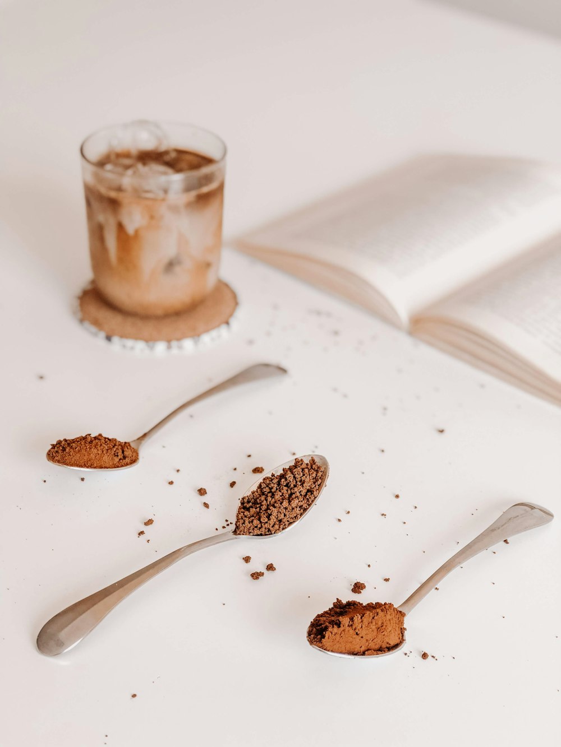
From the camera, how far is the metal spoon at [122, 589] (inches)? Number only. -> 20.3
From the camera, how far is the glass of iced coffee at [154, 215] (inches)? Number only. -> 24.7
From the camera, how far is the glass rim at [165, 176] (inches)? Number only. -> 24.3
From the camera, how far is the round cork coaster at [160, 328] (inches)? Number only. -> 26.4
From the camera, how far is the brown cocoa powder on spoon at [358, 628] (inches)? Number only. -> 20.0
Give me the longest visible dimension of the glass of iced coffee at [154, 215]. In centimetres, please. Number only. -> 10.0
